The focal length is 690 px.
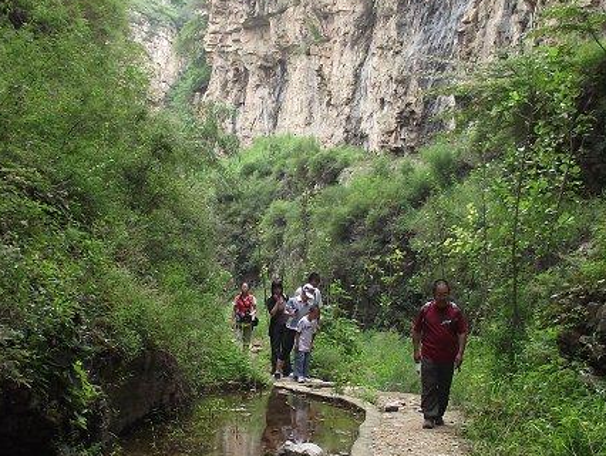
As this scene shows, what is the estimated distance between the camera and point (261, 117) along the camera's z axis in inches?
1669

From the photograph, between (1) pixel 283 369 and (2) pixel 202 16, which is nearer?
(1) pixel 283 369

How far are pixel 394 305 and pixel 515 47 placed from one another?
27.5 feet

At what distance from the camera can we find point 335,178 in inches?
1186

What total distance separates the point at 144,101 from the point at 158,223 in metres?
2.47

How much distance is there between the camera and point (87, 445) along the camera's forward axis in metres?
7.59

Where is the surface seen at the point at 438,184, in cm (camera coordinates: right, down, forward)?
(425, -132, 2184)

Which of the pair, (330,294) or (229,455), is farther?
(330,294)

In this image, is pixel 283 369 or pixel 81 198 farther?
pixel 283 369

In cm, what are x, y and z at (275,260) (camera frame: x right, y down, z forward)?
(-123, 144, 3013)

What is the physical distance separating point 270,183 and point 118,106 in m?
23.0

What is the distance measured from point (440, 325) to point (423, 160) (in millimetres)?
15708

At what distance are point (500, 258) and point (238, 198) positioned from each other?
25808 mm

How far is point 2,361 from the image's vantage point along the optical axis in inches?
239

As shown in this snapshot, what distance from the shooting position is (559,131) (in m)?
12.5

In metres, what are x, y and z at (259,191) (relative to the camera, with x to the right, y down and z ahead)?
(-2.18, -1.75, 34.37)

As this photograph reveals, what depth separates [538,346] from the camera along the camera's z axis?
7929 mm

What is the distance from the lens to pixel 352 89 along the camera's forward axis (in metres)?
33.3

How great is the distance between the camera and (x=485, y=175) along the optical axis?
46.4ft

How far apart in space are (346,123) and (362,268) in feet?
39.8

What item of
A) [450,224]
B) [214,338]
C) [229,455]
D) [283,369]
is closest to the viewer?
[229,455]

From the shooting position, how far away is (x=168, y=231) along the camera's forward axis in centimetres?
1207

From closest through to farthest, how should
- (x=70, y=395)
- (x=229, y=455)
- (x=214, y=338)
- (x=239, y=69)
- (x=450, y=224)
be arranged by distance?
1. (x=70, y=395)
2. (x=229, y=455)
3. (x=214, y=338)
4. (x=450, y=224)
5. (x=239, y=69)
